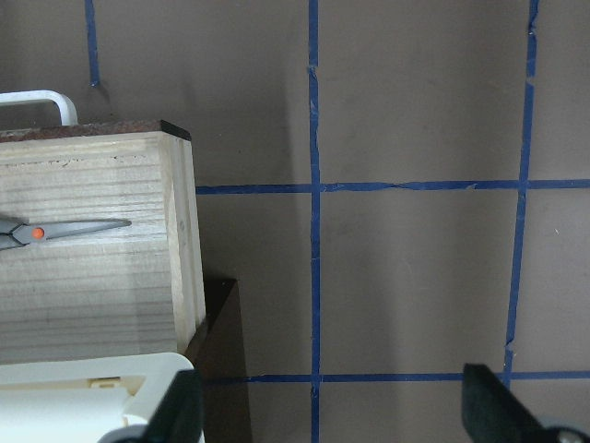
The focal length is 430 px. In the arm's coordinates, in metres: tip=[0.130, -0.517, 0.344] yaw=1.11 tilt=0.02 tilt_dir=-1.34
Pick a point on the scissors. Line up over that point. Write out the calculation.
Scissors: at (17, 234)
Where the gripper would land: (311, 234)
Gap right in the picture ≈ -0.266 m
Gap up in the picture ≈ 0.023 m
Picture right, in the arm's axes = (cos(yaw), sin(yaw)) = (cos(1.11), sin(1.11)) = (0.445, 0.896)
Picture up, in the arm's axes = (-sin(yaw), cos(yaw)) = (-0.896, 0.445)
Move = gap right × picture right + gap up × picture up = -0.266 × (0.445, 0.896) + 0.023 × (-0.896, 0.445) = (-0.139, -0.228) m
New position = tip + move = (0.130, -0.517) + (-0.139, -0.228) = (-0.009, -0.745) m
Distance to move = √((-0.139)² + (-0.228)²) = 0.267 m
Lined up already (within 0.02 m)? 0.267 ≥ 0.02, so no
